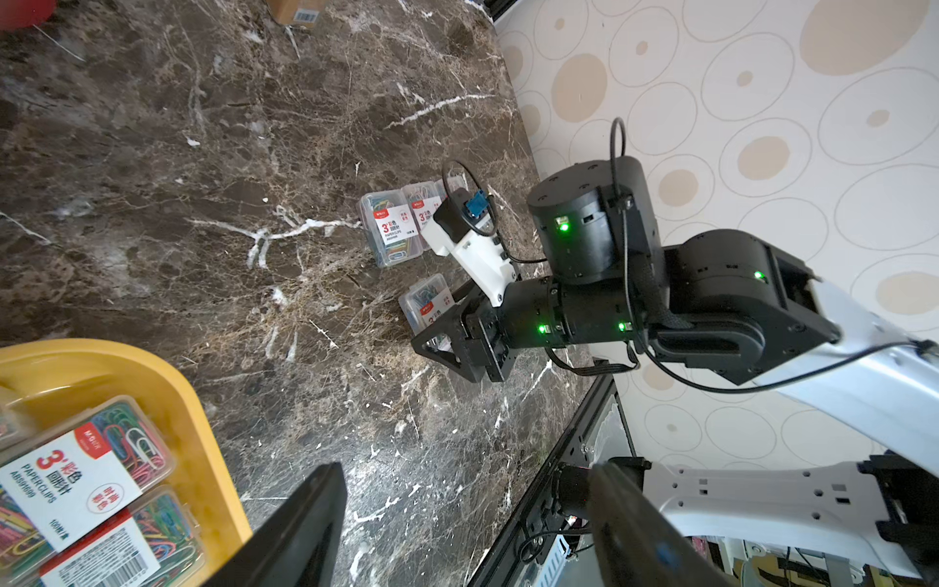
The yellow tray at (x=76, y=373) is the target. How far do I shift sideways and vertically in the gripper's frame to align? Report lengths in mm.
207 millimeters to the left, then 26 millimeters down

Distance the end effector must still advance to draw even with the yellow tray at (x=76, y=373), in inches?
3.0 inches

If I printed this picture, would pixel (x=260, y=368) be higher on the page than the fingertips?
yes

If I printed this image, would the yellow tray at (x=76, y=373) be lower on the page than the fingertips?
no

